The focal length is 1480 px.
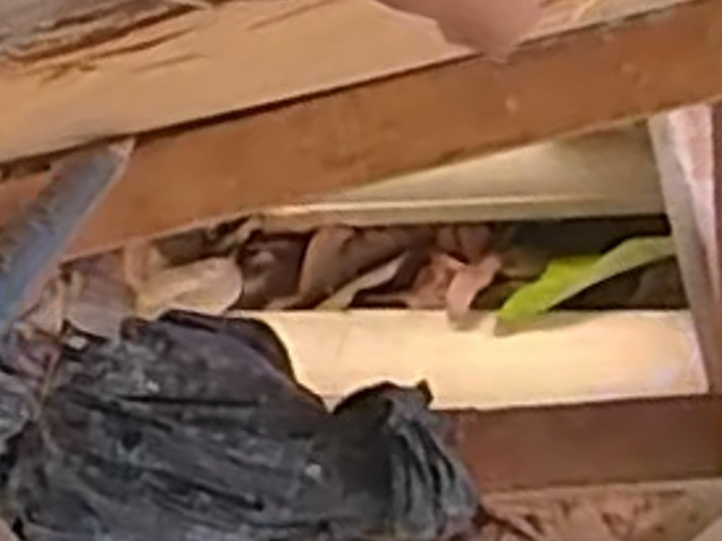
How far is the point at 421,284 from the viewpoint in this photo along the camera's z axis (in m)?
0.946

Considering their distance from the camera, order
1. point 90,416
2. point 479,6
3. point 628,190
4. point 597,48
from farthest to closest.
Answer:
point 628,190, point 90,416, point 597,48, point 479,6

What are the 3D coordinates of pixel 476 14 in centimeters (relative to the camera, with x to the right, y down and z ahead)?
(2.8, -6.1, 35.0)

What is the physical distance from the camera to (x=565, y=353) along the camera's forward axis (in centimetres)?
90.9

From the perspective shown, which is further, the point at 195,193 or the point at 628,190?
the point at 628,190

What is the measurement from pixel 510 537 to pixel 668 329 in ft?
0.550

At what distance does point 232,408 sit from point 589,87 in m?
0.203

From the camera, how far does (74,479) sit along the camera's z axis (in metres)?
0.625

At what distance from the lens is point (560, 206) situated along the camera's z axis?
0.912 meters

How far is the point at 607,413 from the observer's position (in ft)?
2.109

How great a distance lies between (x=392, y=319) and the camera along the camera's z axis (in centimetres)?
93.5

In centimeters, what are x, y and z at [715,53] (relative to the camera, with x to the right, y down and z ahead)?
(13.5, -8.3, 56.8)

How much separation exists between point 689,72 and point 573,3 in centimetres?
11.2

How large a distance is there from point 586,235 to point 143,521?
405 mm

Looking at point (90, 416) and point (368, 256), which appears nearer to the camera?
point (90, 416)

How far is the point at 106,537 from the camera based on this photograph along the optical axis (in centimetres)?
63.0

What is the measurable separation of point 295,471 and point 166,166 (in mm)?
138

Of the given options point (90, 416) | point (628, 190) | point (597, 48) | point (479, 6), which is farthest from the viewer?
point (628, 190)

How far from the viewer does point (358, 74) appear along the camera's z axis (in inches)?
23.49

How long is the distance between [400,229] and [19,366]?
337 millimetres

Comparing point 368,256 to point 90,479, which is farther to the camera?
point 368,256

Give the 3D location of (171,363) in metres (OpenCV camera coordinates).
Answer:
(-0.083, 0.041, 0.650)

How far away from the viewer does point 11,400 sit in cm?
64.0
